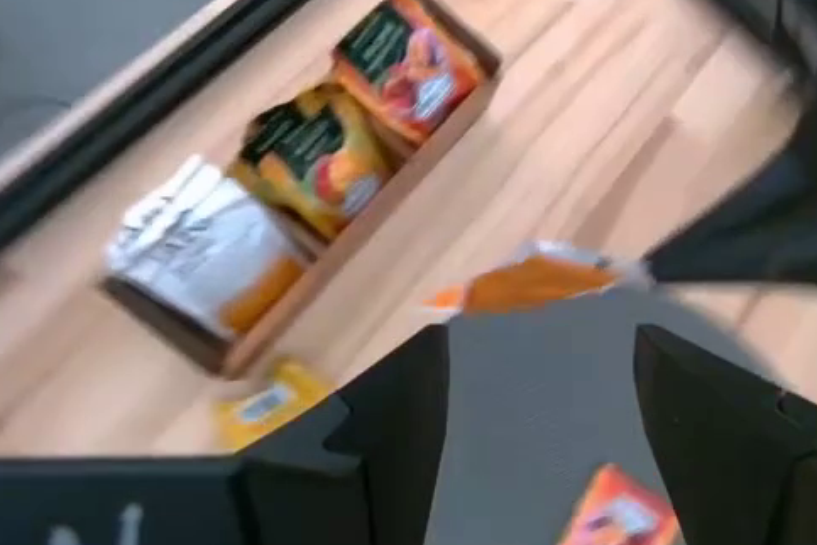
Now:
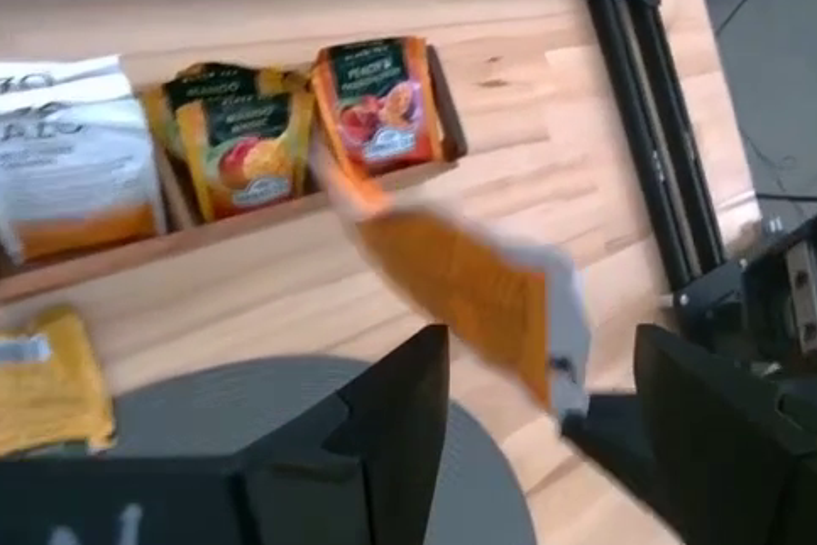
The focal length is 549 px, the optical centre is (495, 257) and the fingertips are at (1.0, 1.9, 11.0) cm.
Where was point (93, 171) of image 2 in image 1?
[236, 249]
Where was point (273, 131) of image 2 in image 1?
[337, 141]
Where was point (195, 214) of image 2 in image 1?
[320, 240]
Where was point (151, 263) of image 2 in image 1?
[318, 295]
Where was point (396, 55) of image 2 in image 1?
[391, 15]
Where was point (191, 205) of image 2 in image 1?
[314, 235]
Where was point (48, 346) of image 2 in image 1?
[287, 389]
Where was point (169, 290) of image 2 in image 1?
[342, 308]
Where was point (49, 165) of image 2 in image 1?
[207, 260]
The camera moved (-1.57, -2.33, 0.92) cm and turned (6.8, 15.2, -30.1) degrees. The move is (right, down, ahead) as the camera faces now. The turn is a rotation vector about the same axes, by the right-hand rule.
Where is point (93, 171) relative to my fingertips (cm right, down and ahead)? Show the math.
Match in image 1: (236, 249)
Lens distortion: small
With the camera's turn undone = (236, 249) rotated by (-6.8, -15.2, 30.1) degrees = (69, 123)
Disparity in y = 123 − 171 = -48 px
Pixels from centre = 123 − 257 = -134 px
Depth = (focal length × move down − pixels from centre × move ahead) / disparity = (549 × (-2.33) − (-134) × 0.92) / (-48) = (-1279.17 − (-123.28)) / (-48) = -1155.89 / (-48) = 24.1 cm
Right of the camera ≈ -17.8 cm
Down from the camera ≈ -3.8 cm
Offset = (right, down, depth) − fingertips = (-17.8, -3.8, 24.1) − (1.0, 1.9, 11.0) = (-18.8, -5.7, 13.1) cm
Between the fingers? no
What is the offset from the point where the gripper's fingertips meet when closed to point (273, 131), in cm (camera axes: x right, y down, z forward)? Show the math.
Match in image 1: (337, 141)
Lens distortion: small
With the camera's turn undone = (337, 141) rotated by (-6.8, -15.2, 30.1) degrees = (249, 90)
Disparity in y = 90 − 131 = -41 px
Pixels from centre = 90 − 257 = -167 px
Depth = (focal length × move down − pixels from centre × move ahead) / disparity = (549 × (-2.33) − (-167) × 0.92) / (-41) = (-1279.17 − (-153.64)) / (-41) = -1125.53 / (-41) = 27.5 cm
Right of the camera = (x − centre x) × depth / focal length = (273 − 495) × 27.5 / 549 = -11.1 cm
Down from the camera = (y − centre y) × depth / focal length = (131 − 257) × 27.5 / 549 = -6.3 cm
Offset = (right, down, depth) − fingertips = (-11.1, -6.3, 27.5) − (1.0, 1.9, 11.0) = (-12.1, -8.2, 16.5) cm
Between the fingers? no
